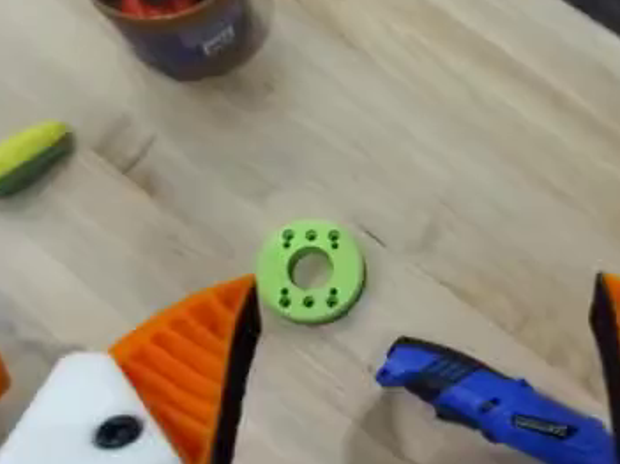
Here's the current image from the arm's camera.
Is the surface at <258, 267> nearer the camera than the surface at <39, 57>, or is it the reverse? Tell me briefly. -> Pretty sure it's the surface at <258, 267>.
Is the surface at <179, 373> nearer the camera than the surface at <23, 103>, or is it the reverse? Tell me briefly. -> Pretty sure it's the surface at <179, 373>.
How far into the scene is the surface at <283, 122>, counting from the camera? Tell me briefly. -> I'd say 24.1 inches.
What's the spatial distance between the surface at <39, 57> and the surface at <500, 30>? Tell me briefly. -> About 17.2 inches apart.
